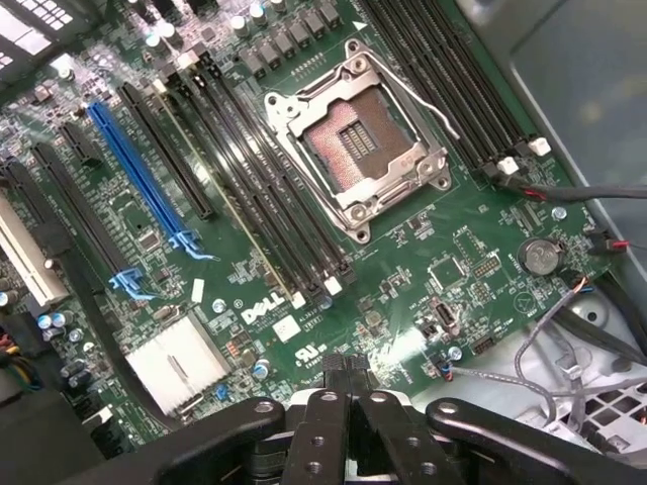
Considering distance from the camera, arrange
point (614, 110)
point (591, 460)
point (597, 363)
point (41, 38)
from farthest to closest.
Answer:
point (597, 363)
point (41, 38)
point (614, 110)
point (591, 460)

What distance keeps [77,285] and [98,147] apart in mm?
82

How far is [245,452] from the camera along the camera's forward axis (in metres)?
0.09

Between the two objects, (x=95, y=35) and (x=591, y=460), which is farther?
(x=95, y=35)

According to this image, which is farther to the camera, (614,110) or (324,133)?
(324,133)

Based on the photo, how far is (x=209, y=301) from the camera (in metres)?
0.24

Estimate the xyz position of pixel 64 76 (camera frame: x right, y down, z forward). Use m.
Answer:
(-0.151, -0.100, 0.231)

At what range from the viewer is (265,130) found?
23.1cm

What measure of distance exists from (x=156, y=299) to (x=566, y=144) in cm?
25.2

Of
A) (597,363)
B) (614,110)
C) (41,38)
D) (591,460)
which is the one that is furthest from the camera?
(597,363)

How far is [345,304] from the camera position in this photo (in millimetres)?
234

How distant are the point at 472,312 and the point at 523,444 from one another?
6.09 inches

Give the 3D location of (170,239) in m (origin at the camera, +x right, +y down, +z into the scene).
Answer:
(-0.084, -0.004, 0.220)

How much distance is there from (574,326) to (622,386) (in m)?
0.04

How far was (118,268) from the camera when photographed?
0.748ft

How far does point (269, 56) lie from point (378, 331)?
0.17 meters

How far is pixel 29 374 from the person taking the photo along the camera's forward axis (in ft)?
0.69

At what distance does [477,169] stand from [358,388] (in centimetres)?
15.0

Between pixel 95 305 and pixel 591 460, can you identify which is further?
pixel 95 305

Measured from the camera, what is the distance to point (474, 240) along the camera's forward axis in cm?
23.2

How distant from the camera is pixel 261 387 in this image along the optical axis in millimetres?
237

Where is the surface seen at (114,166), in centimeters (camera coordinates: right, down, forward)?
(-12.3, -4.8, 23.5)

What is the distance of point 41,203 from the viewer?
230 mm
